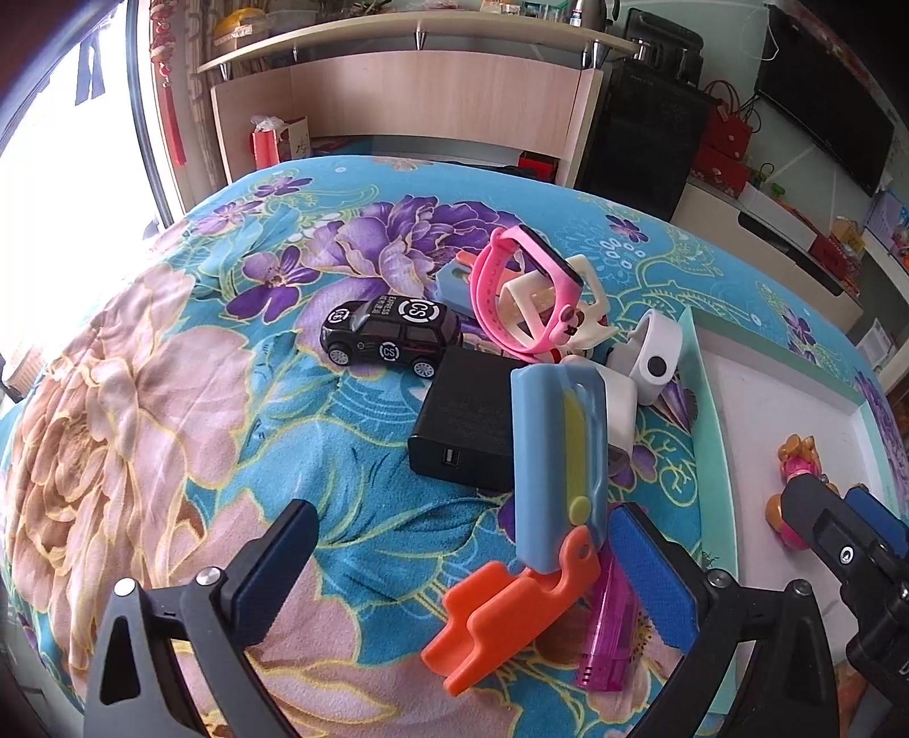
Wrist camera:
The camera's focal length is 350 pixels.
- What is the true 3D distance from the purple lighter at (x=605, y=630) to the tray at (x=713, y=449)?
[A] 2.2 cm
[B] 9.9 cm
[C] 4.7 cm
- [B] 9.9 cm
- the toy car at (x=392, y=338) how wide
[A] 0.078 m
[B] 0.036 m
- [B] 0.036 m
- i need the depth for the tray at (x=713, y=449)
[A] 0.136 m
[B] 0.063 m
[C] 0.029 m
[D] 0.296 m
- [A] 0.136 m
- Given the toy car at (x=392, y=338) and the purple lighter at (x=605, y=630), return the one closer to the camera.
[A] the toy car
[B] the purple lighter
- [B] the purple lighter
